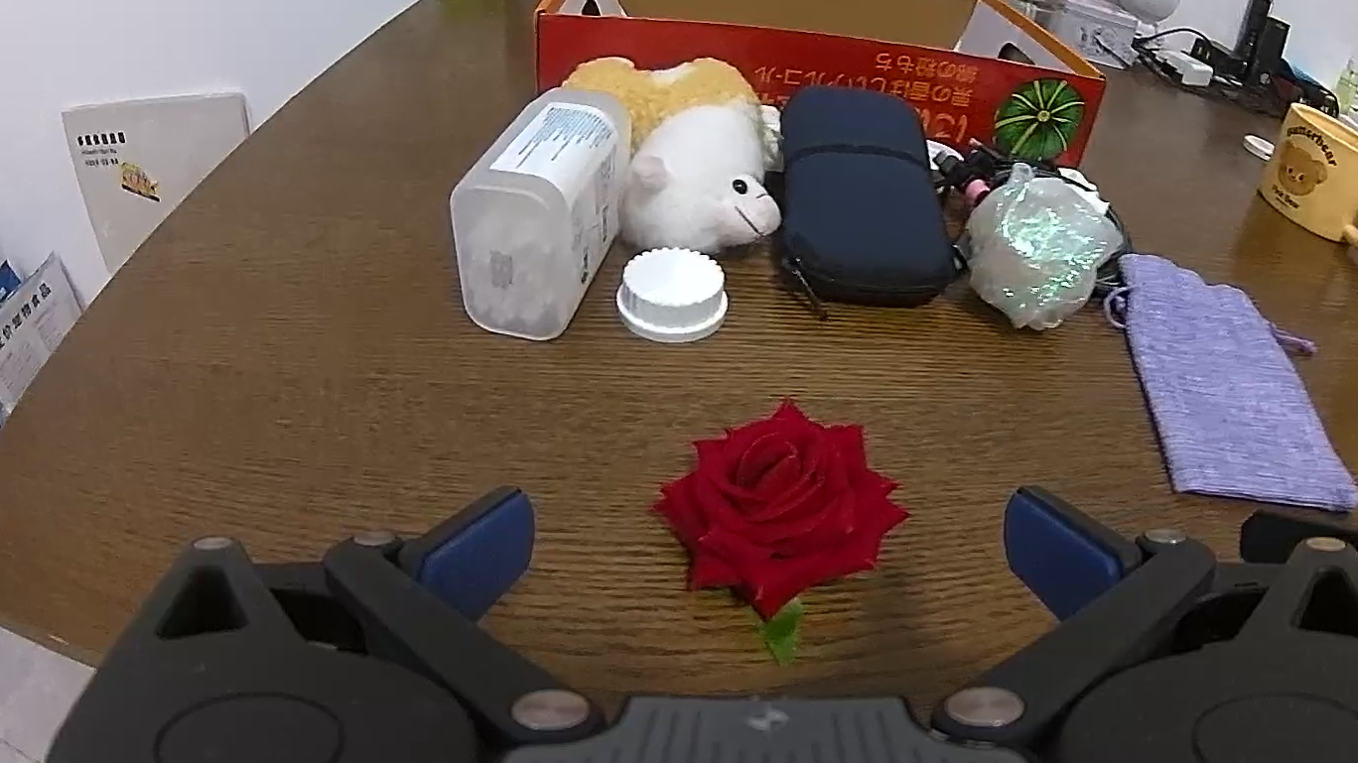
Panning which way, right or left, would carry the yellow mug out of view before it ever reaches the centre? Left
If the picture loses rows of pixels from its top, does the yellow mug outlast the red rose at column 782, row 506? No
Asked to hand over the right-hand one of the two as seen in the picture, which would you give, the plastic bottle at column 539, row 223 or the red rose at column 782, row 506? The red rose
